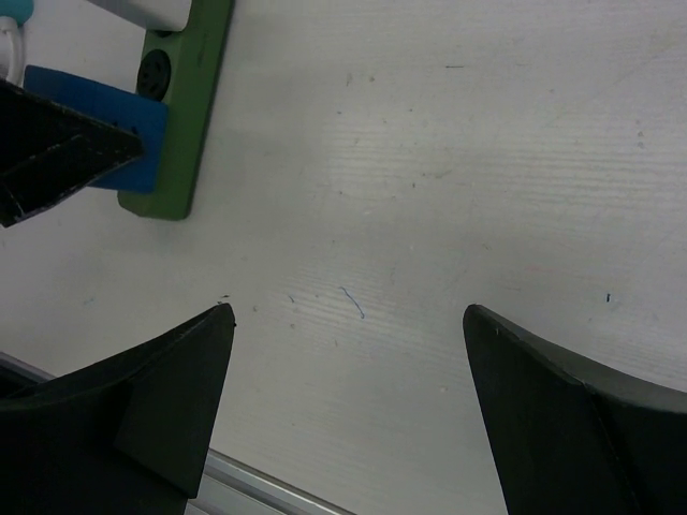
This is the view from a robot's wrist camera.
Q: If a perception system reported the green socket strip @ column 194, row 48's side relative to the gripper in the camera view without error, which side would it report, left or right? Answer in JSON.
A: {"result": "left"}
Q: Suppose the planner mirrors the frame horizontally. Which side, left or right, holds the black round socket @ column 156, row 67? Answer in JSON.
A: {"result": "right"}
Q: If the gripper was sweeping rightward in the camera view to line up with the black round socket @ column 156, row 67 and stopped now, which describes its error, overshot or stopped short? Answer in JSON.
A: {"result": "overshot"}
